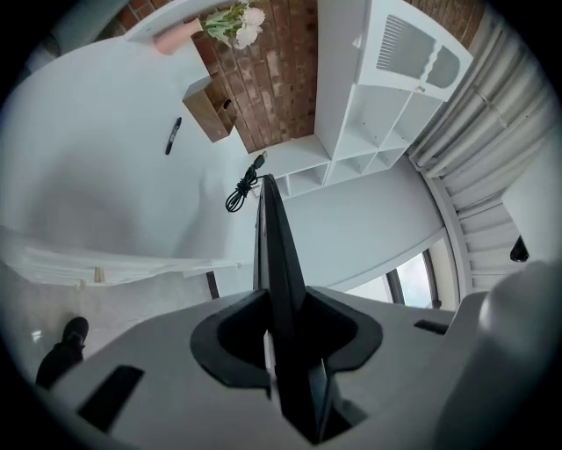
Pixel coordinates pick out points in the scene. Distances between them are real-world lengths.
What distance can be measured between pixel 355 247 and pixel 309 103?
3.869 ft

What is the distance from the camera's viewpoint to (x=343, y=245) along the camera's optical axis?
45.29 inches

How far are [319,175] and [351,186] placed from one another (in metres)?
0.580

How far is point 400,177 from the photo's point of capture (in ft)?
4.096

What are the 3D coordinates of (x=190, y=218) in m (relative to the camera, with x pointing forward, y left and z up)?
(0.256, 0.199, 0.012)

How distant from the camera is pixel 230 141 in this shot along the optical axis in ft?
2.031

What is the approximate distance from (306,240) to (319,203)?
1.244 feet

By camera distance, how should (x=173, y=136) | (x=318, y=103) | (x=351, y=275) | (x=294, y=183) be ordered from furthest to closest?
(x=351, y=275)
(x=294, y=183)
(x=318, y=103)
(x=173, y=136)

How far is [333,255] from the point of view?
1141 millimetres

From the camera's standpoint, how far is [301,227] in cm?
121.4

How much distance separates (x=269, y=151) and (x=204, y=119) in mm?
441

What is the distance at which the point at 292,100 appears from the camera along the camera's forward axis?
1.823 feet

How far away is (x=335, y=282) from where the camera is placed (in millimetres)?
1089

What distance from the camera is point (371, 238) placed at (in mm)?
1139

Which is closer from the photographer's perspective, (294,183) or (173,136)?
(173,136)

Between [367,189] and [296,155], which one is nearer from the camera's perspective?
[296,155]

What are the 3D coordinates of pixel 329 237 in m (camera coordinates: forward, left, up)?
(1.174, -0.435, -0.126)
